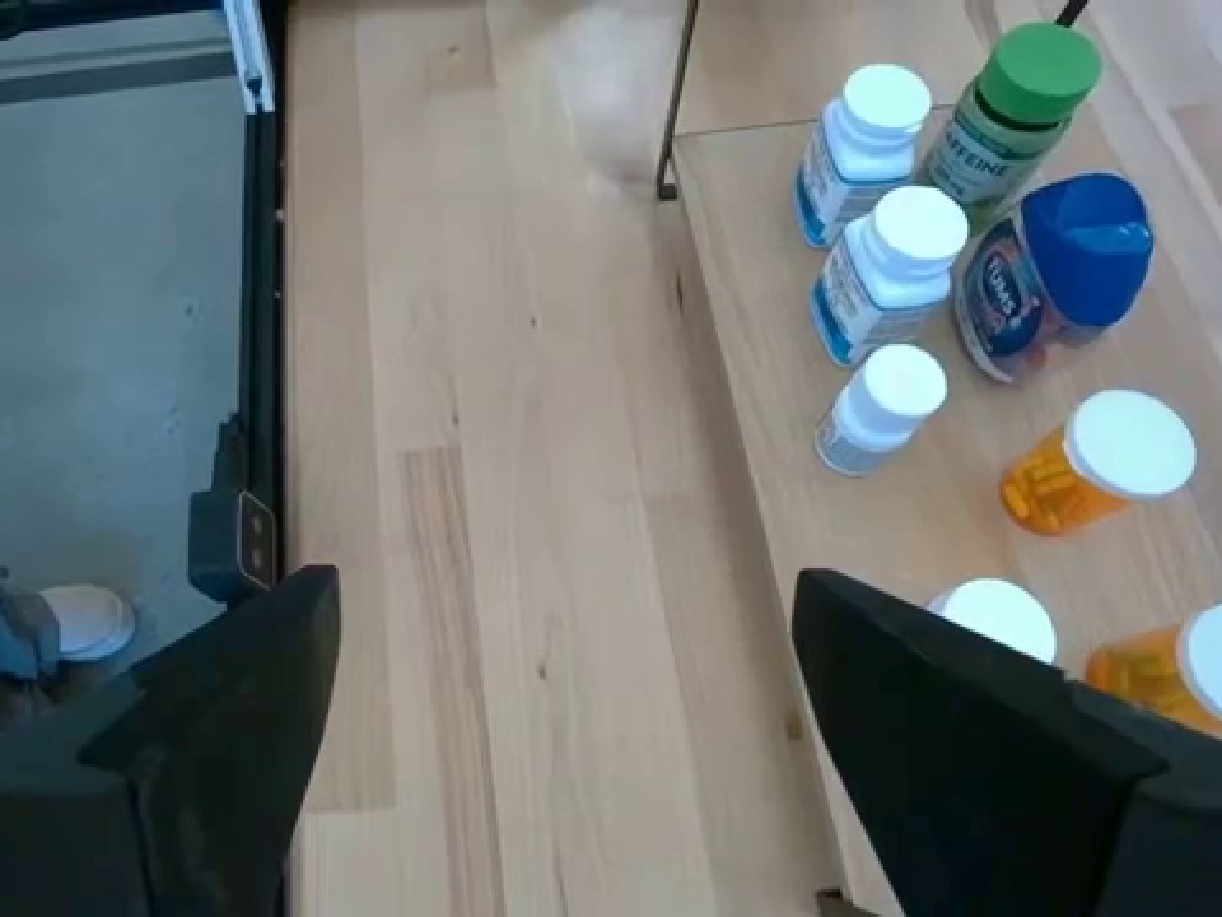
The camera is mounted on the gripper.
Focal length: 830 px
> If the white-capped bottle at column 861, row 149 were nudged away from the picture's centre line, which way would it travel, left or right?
right
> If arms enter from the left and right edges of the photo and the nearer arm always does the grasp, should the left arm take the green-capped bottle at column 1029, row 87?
no
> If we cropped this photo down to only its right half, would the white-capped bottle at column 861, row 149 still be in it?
yes
